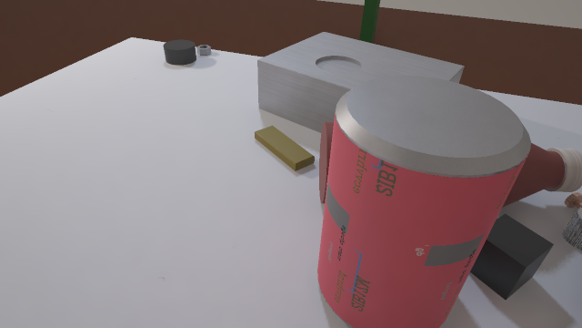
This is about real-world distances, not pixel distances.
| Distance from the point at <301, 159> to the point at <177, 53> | 252 millimetres |
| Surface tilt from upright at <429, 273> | 0 degrees |
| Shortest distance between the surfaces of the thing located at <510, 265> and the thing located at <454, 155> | 15 millimetres |
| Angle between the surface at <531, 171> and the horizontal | 61 degrees |
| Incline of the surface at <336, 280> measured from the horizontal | 90 degrees |
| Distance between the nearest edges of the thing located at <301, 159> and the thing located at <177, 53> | 192 millimetres |
